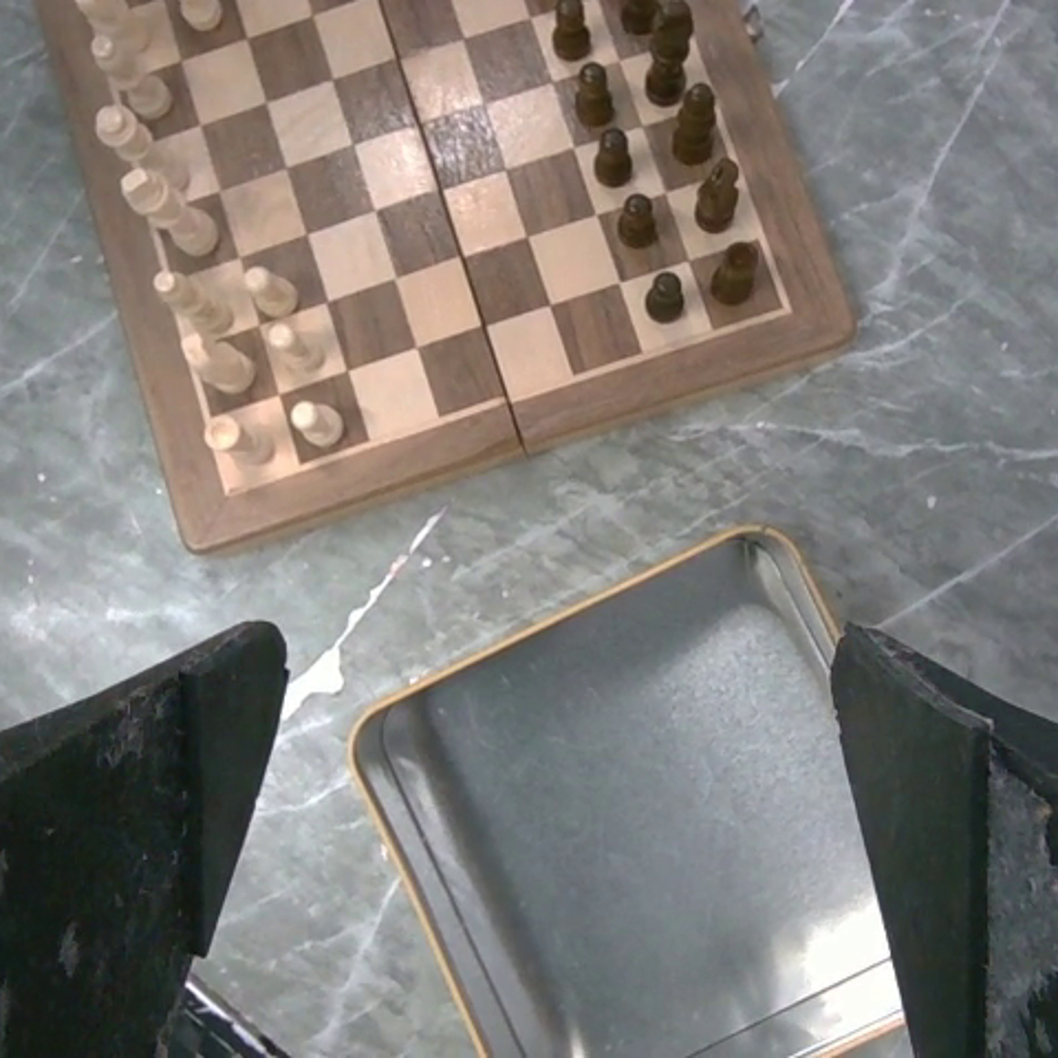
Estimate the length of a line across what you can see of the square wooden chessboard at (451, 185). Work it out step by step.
True span ≈ 28.7 cm
Endpoints: (110, 280), (771, 97)
Span in pixels = √((771 − 110)² + (280 − 97)²) = 686 px
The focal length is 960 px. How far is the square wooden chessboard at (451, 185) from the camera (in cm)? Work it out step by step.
Depth = focal length × true span ÷ span in pixels = 960 × 28.7 ÷ 686 = 40.2 cm
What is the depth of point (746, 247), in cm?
36.6
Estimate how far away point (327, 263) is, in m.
0.395
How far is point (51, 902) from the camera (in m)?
0.086
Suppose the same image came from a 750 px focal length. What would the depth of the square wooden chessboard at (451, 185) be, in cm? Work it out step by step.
Depth = focal length × true span ÷ span in pixels = 750 × 28.7 ÷ 686 = 31.4 cm
